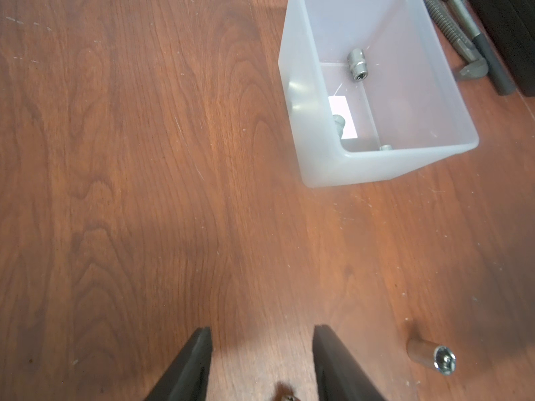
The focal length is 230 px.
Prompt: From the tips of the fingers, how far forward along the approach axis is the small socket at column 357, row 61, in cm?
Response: 20.6 cm.

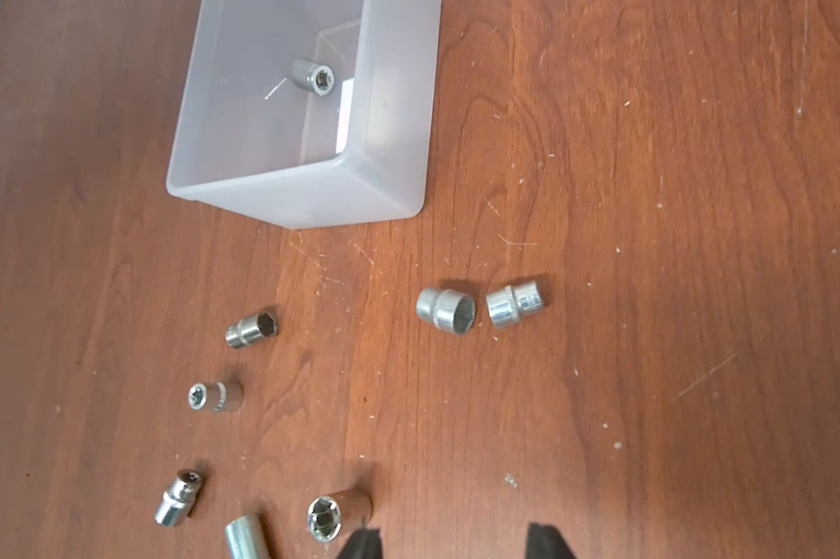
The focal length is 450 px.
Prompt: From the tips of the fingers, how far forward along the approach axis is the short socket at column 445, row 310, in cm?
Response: 11.7 cm.

